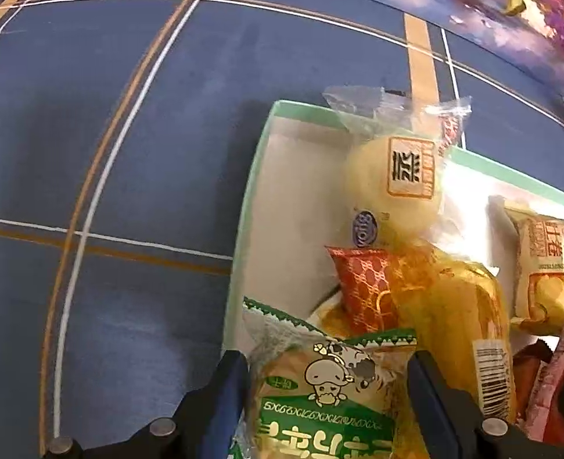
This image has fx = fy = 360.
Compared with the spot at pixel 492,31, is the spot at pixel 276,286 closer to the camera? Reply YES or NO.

YES

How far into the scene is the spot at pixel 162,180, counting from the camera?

193 millimeters

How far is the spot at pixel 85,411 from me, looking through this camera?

141 millimeters

